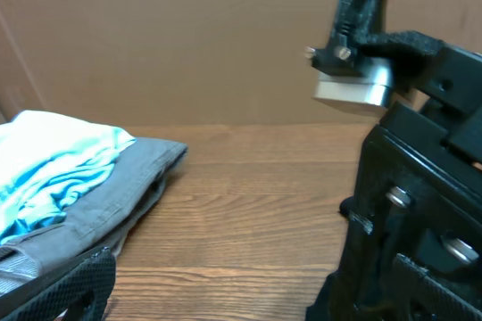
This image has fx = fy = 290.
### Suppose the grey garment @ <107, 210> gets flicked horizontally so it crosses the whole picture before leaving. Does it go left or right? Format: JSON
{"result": "right"}

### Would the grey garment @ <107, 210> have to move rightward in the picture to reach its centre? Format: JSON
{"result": "yes"}

